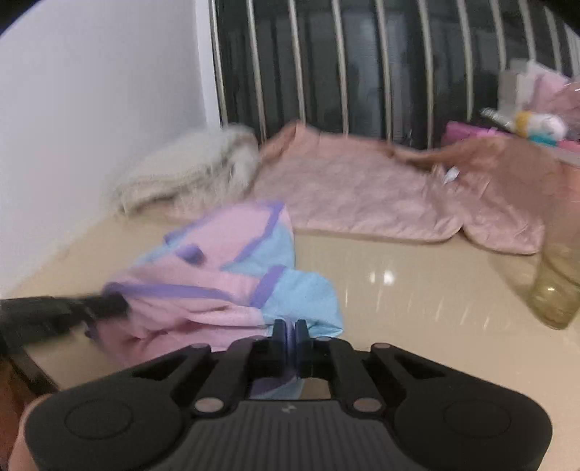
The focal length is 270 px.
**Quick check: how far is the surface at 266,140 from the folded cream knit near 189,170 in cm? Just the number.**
43.3

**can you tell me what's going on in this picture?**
a crumpled pink, blue and purple cloth lies on a shiny beige table in front of a black gripper, with more pink and cream fabric behind it.

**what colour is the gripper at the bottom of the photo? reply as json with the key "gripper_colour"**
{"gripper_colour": "black"}

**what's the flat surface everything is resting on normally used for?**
putting things on

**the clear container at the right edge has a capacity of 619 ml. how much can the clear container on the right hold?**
it can hold 619 ml.

